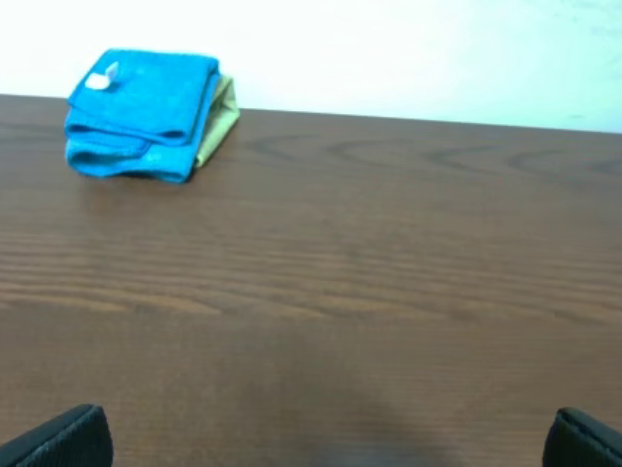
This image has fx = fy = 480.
The cloth at pixel (136,122) less wide than 57 mm? Write 1 for yes and 0 for no. 0
Estimate depth: the cloth at pixel (136,122). Give it in millimetres. 431
